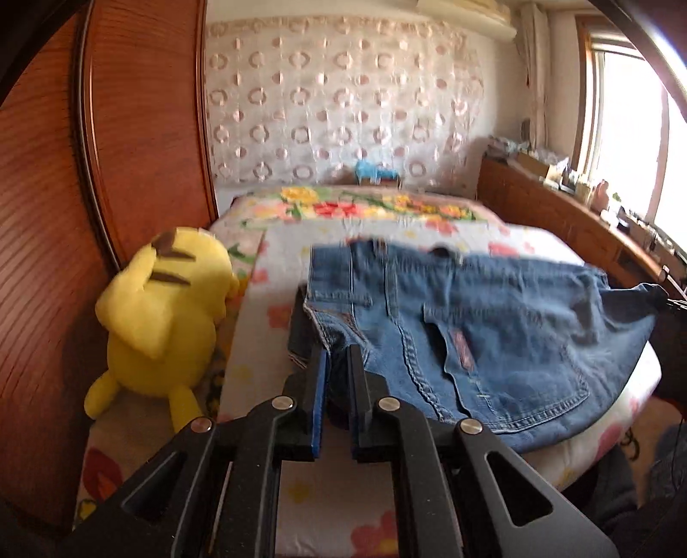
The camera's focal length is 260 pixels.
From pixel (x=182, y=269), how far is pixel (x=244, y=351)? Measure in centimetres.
Somewhere around 33.2 cm.
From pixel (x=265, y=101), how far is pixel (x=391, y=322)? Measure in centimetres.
Somewhere around 205.2 cm.
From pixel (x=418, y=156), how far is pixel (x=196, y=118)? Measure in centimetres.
Somewhere around 170.2 cm.
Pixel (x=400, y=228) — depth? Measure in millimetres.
Around 437 mm.
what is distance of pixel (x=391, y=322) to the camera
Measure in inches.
That's 8.6 in.
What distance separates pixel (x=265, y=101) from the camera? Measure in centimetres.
Estimated at 157.4 cm.
